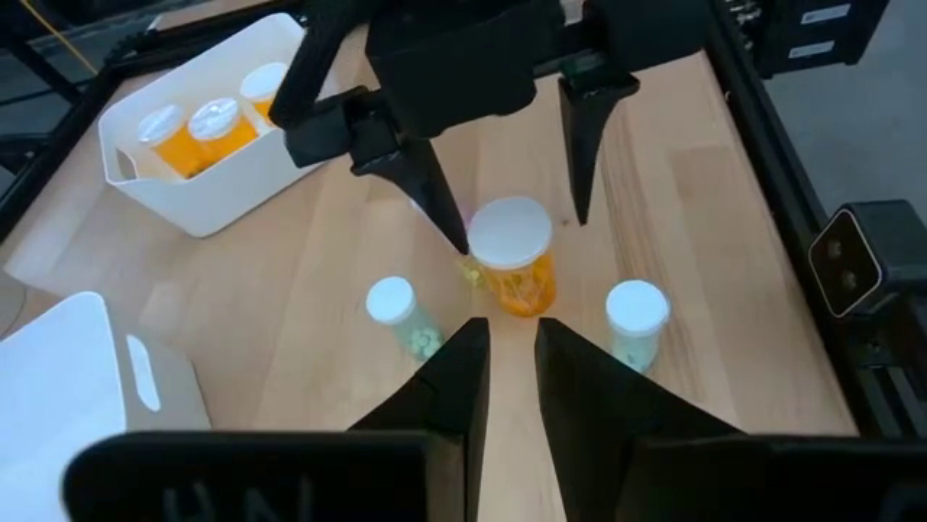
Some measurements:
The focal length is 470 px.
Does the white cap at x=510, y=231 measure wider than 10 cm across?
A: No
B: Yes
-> A
